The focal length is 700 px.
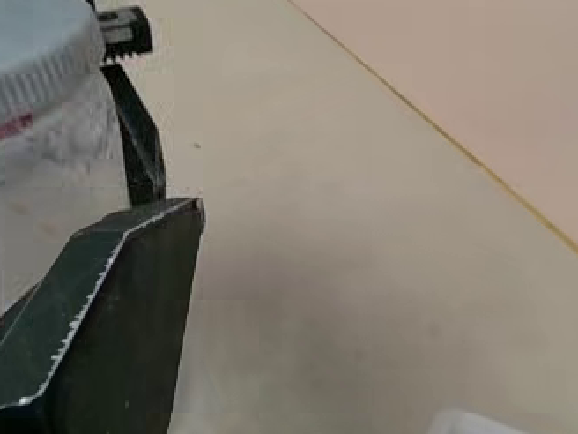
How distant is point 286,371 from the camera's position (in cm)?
32.7

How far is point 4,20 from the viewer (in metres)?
0.15

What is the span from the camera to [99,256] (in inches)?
2.96

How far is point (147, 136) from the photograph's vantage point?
0.19 metres

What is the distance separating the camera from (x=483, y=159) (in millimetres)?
439

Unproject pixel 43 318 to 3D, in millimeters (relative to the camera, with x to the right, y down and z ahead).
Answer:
(-22, 9, 68)

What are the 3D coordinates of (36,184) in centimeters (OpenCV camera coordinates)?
(-4.7, -0.6, 13.5)

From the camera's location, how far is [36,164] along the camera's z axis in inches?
5.27

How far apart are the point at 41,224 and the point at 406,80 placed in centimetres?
42.1

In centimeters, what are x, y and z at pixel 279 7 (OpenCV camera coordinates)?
(-0.9, -19.7, 65.0)

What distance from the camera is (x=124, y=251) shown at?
0.251ft

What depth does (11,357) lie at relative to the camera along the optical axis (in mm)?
65

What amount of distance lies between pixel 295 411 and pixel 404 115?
0.816ft

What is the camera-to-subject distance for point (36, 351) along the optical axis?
65 millimetres
